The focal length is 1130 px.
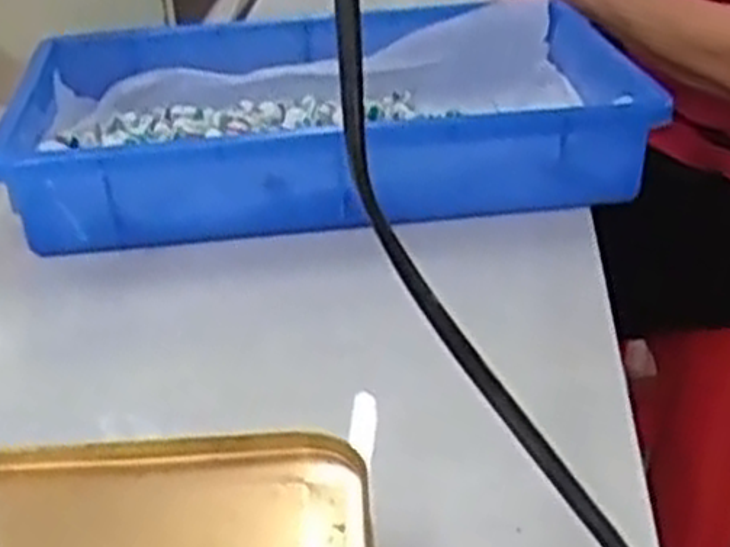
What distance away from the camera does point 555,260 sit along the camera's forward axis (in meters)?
0.577

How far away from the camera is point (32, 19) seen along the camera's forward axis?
816 mm

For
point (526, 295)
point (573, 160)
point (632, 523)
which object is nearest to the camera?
point (632, 523)

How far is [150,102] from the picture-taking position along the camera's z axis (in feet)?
2.585

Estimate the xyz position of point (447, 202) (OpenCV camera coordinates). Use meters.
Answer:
(0.047, -0.040, 0.639)

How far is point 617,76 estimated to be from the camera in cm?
69.2

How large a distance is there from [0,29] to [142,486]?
58.0cm

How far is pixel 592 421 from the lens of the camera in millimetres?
458

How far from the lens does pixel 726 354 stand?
1101 mm

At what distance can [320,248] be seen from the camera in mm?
606

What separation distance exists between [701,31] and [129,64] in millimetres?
476

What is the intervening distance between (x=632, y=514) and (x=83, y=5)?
560 mm

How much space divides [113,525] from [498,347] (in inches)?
9.22

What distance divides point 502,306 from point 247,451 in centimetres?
21.9

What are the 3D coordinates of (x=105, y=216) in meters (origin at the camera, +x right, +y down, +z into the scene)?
(-0.138, -0.030, 0.605)

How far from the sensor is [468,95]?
2.593 ft

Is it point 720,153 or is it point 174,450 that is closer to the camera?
point 174,450

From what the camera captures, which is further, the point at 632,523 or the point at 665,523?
the point at 665,523

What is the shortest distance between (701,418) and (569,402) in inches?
28.50

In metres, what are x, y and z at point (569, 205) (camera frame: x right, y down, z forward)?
(0.115, -0.038, 0.635)

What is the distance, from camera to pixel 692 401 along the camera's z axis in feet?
3.725

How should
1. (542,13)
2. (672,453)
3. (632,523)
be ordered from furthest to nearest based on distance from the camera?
(672,453) → (542,13) → (632,523)

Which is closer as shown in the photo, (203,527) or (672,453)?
(203,527)
